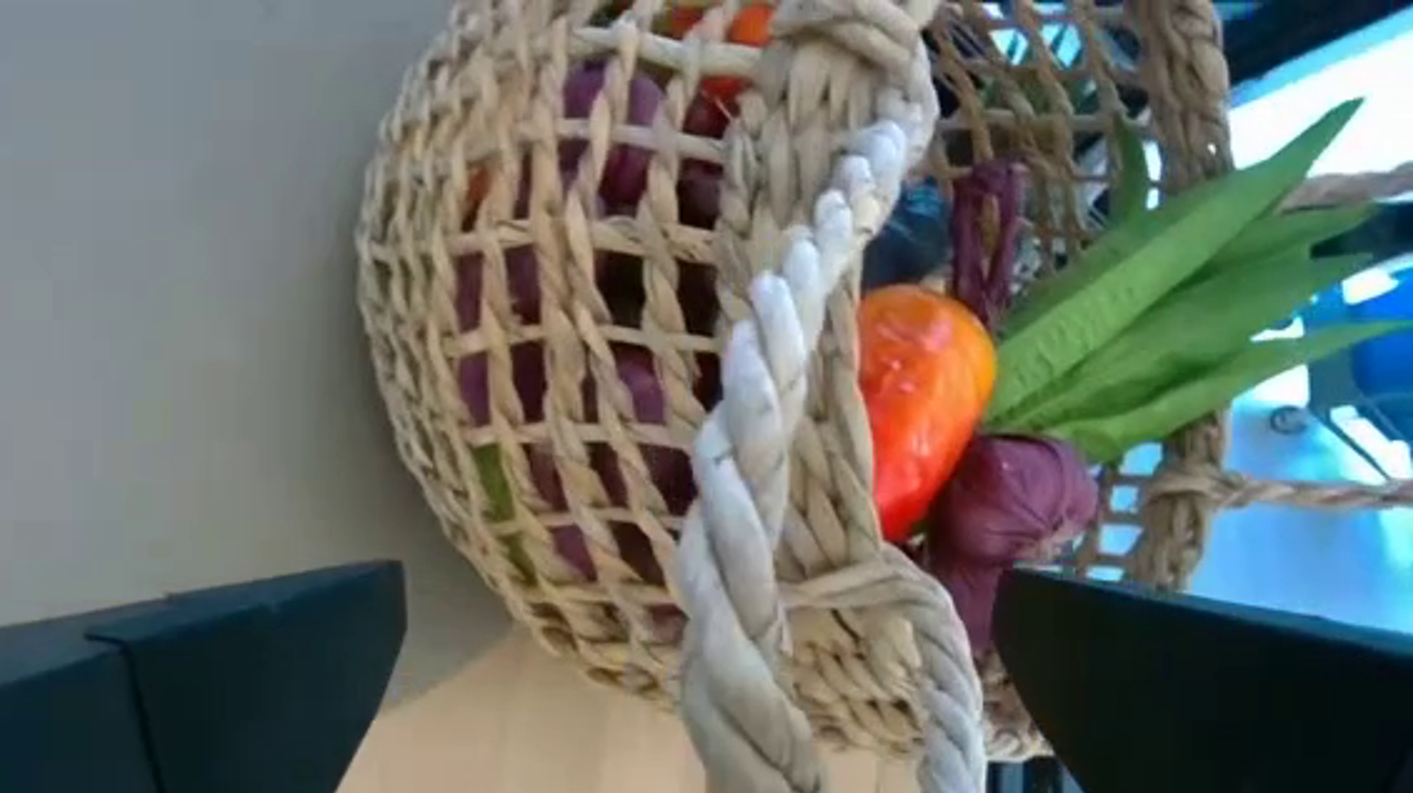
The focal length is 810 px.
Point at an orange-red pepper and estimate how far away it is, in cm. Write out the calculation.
Location: (926, 371)
Opposite edges: (926, 288), (926, 514)
Apparent size = 514 - 288 = 226 px
Physical size ≈ 7.5 cm
Distance = focal length · physical size / apparent size = 810 · 7.5 / 226 = 26.9 cm
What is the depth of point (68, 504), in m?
0.26
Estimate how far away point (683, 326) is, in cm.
20.3
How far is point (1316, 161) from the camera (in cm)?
31.4
